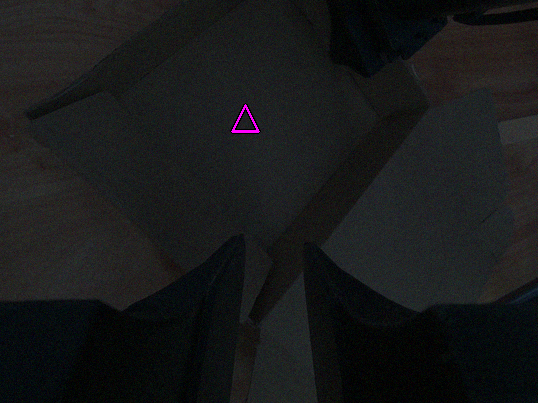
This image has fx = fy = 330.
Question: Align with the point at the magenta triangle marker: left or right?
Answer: Left.

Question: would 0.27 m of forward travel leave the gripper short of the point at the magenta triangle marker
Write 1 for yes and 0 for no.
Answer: 0

